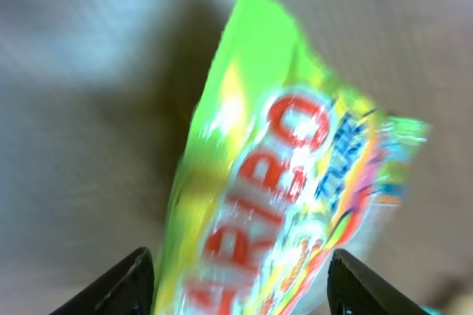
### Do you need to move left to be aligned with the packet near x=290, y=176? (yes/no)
No.

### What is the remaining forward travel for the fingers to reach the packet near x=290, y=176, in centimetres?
2 cm.

